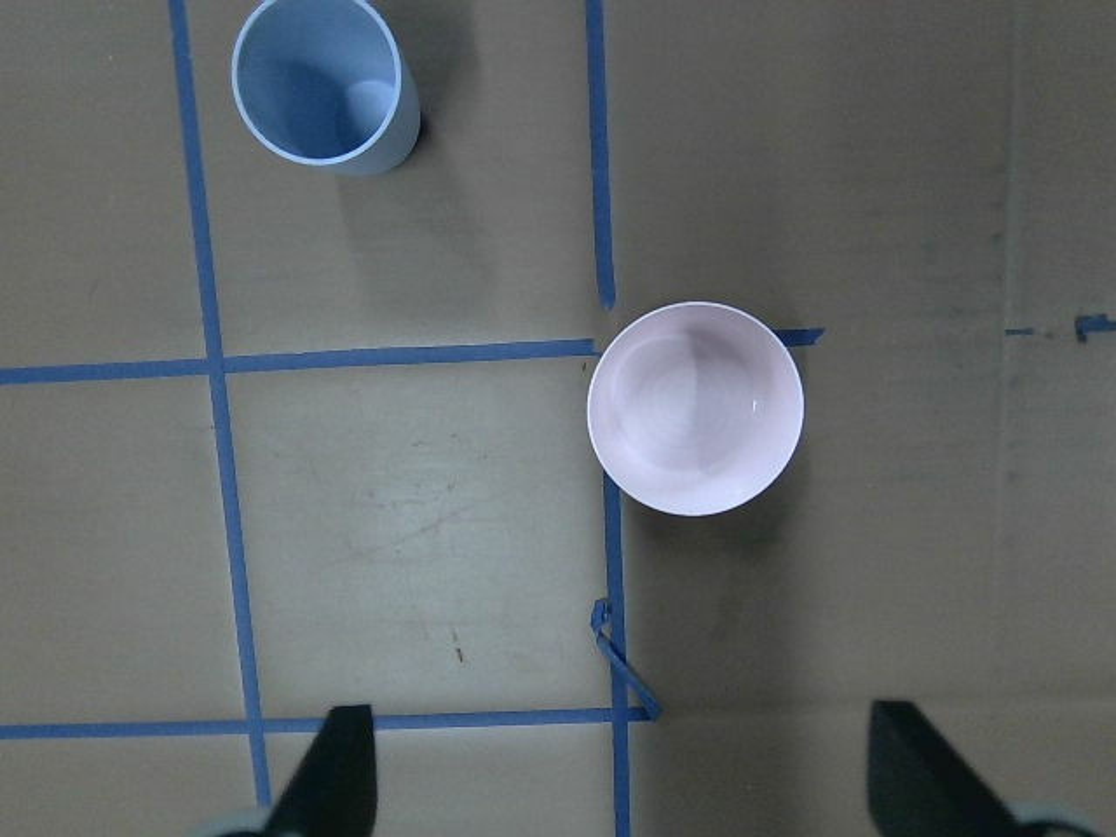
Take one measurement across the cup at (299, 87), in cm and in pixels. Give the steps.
Real span ≈ 8.4 cm
Opposite edges: (232, 87), (414, 87)
Apparent span = 414 - 232 = 182 px
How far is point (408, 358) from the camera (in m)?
0.49
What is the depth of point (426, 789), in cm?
53.4
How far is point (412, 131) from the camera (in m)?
0.44
